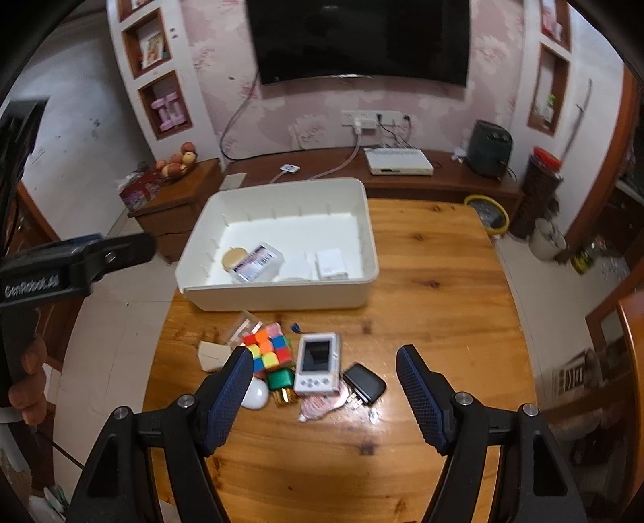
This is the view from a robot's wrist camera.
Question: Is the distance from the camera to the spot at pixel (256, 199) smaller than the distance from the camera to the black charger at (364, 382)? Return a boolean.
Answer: False

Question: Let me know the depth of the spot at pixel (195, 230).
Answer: About 39.6 cm.

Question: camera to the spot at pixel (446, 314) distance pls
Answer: About 36.1 cm.

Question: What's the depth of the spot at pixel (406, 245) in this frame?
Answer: About 44.7 cm.

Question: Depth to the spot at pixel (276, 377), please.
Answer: About 29.4 cm.

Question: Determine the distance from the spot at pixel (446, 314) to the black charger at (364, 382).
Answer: About 17.4 cm.

